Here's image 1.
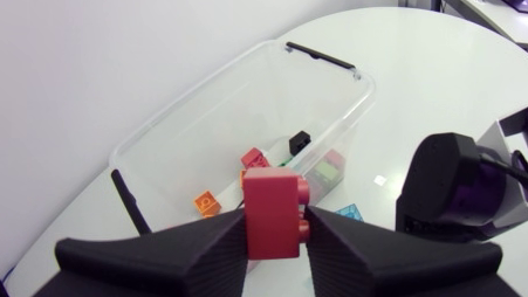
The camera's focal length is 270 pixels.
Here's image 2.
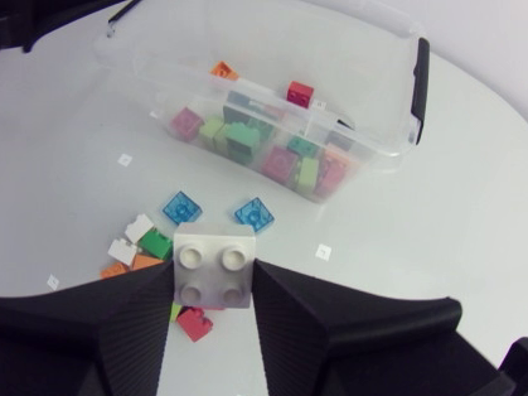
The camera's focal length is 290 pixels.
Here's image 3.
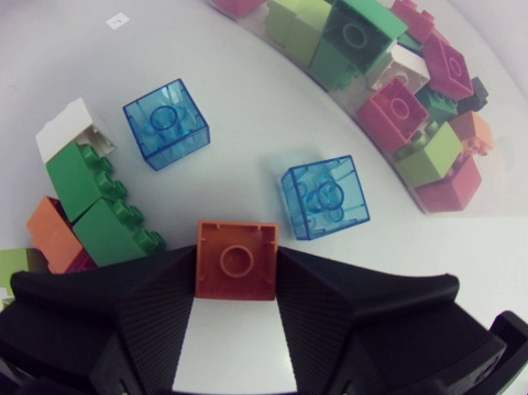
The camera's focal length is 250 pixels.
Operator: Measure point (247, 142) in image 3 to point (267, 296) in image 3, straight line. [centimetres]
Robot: 7.7 cm
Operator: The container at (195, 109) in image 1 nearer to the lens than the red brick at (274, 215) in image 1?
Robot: nope
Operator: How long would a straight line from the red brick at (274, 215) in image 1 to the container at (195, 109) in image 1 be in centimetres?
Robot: 27.2 cm
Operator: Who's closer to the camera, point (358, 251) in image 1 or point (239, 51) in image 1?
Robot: point (358, 251) in image 1
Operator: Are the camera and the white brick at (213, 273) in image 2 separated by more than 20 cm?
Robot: nope
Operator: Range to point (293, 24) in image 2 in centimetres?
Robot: 28.9 cm
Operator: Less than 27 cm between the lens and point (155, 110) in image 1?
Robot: nope
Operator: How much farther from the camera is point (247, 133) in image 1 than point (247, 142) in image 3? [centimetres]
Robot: 28.7 cm
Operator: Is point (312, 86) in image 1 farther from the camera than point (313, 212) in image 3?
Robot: yep
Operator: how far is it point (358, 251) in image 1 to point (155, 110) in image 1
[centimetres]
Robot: 60.7 cm
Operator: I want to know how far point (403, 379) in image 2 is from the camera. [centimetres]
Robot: 4.1 cm
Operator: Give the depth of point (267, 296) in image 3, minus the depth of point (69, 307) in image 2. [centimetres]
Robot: 5.0 cm
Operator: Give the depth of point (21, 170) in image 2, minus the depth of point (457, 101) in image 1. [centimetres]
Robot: -9.3 cm
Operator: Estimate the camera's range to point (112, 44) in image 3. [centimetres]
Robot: 12.7 cm
